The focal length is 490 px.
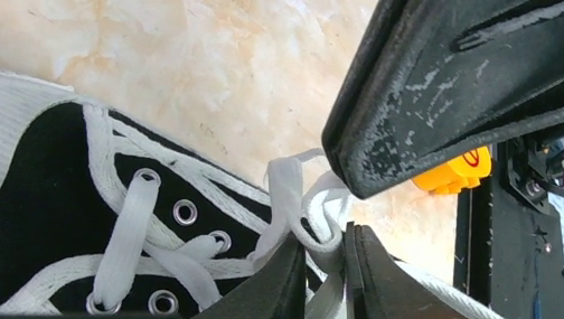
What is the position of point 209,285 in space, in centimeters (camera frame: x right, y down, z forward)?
(-2.1, 3.7, 14.5)

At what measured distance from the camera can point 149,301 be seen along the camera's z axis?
0.449 ft

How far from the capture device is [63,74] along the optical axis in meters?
0.20

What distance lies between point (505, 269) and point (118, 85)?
0.989 ft

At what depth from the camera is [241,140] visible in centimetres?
24.6

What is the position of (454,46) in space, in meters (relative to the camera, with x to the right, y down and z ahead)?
(0.035, -0.023, 0.094)

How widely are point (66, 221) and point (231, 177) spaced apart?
0.186 ft

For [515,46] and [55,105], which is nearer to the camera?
[515,46]

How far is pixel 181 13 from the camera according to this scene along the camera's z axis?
25.2cm

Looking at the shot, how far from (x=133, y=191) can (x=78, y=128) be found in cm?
2.7

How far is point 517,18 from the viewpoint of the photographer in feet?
0.30

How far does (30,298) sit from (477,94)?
117 millimetres

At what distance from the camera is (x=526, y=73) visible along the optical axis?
0.333ft

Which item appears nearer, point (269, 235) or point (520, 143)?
point (269, 235)

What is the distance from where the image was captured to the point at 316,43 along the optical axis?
0.31m

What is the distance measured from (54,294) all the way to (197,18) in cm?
16.9

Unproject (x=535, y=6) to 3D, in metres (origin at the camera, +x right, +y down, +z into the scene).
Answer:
(0.050, -0.031, 0.092)

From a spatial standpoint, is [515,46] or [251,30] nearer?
[515,46]

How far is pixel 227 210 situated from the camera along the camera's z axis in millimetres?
169

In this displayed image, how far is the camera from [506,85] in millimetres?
101

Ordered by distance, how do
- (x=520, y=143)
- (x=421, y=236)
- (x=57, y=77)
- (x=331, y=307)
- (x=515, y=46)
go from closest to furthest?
(x=515, y=46) → (x=331, y=307) → (x=57, y=77) → (x=421, y=236) → (x=520, y=143)

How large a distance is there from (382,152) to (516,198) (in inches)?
13.95

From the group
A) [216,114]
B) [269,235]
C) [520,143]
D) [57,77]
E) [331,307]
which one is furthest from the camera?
[520,143]
